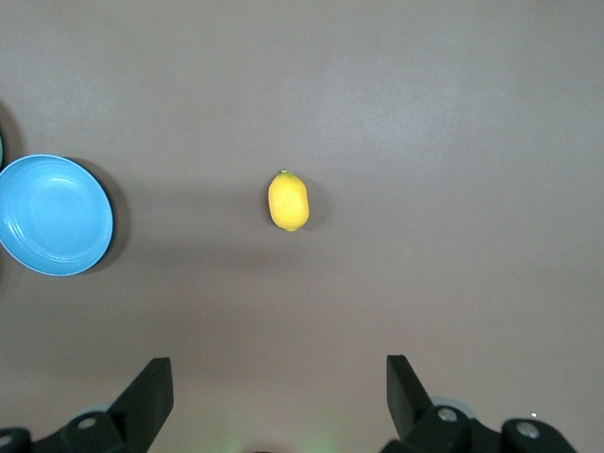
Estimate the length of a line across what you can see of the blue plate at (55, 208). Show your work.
Actual size ≈ 19.4 cm
Edge pixels: (56, 157), (56, 275)
Size in the image = 275 − 157 = 118 px
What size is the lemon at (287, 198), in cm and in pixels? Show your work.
Actual size ≈ 9.4 cm
Edge pixels: (283, 170), (292, 230)
Size in the image = √((292 − 283)² + (230 − 170)²) = 61 px
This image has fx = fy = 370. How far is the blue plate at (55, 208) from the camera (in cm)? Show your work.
Distance from the camera = focal length × actual size / size in the image = 370 × 19.4 / 118 = 60.8 cm
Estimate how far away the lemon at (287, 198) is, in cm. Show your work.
Distance from the camera = focal length × actual size / size in the image = 370 × 9.4 / 61 = 57.0 cm
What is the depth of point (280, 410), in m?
0.677
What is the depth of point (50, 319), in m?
0.652
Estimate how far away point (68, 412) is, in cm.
69.3
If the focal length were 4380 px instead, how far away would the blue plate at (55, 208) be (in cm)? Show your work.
Distance from the camera = focal length × actual size / size in the image = 4380 × 19.4 / 118 = 720.1 cm
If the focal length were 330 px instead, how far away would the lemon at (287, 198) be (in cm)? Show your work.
Distance from the camera = focal length × actual size / size in the image = 330 × 9.4 / 61 = 50.9 cm
